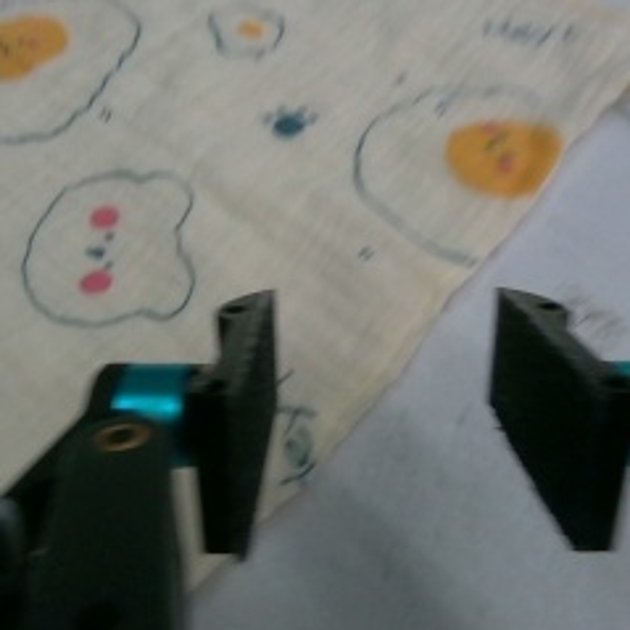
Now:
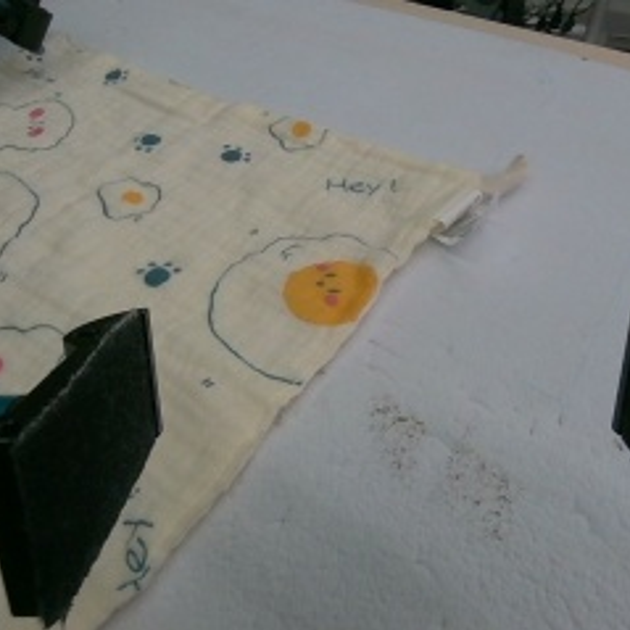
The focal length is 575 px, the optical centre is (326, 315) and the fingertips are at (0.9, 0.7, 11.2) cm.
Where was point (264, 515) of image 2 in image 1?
[438, 413]
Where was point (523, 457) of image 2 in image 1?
out of view
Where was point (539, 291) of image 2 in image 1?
out of view
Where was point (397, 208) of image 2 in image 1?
[576, 60]
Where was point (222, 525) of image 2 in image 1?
[390, 421]
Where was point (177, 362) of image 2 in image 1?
[326, 226]
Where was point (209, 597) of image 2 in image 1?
[379, 500]
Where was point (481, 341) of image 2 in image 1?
out of view
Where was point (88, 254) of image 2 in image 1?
[205, 94]
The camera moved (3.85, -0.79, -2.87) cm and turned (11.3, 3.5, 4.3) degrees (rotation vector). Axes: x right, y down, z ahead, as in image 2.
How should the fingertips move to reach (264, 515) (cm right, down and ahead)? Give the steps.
Same point in image 1: (438, 413)
Lens distortion: small
Corrected for the turn = (438, 413) rotated by (-11.3, -3.5, -4.3) degrees = (419, 526)
Parallax in x = 419 - 264 = 155 px
Pixels from centre = 419 - 326 = 93 px
Depth = (focal length · move right - pixels from centre · move ahead) / parallax = (575 · 3.85 - 93 · (-2.87)) / 155 = (2213.75 - (-266.91)) / 155 = 2480.66 / 155 = 16.0 cm
Right of the camera = (x - centre x) · depth / focal length = (264 - 326) · 16.0 / 575 = -1.7 cm
Down from the camera = (y - centre y) · depth / focal length = (515 - 315) · 16.0 / 575 = 5.6 cm
Offset = (right, down, depth) - fingertips = (-1.7, 5.6, 16.0) - (0.9, 0.7, 11.2) = (-2.6, 4.9, 4.8) cm
Between the fingers? no
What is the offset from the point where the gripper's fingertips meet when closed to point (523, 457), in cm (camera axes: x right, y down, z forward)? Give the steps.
Same point in image 1: out of view, so can't triangulate
Estimated depth ≈ 17.0 cm
Right of the camera = (x - centre x) · depth / focal length = (523 - 326) · 17.0 / 575 = 5.8 cm
Down from the camera = (y - centre y) · depth / focal length = (457 - 315) · 17.0 / 575 = 4.2 cm
Offset = (right, down, depth) - fingertips = (5.8, 4.2, 17.0) - (0.9, 0.7, 11.2) = (4.9, 3.5, 5.8) cm
Between the fingers? no
